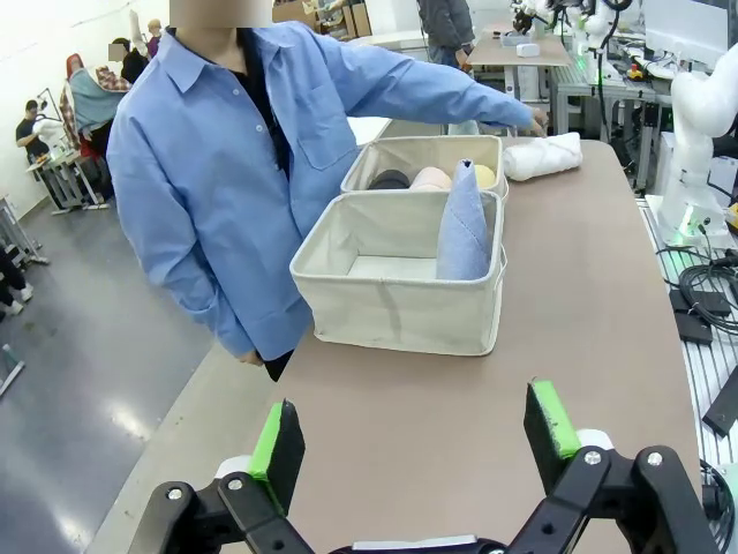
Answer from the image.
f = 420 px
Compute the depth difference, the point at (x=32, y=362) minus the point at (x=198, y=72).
~165.9 centimetres

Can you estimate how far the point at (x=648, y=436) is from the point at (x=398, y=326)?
~37.1 centimetres

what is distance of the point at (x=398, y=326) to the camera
~57.3 centimetres

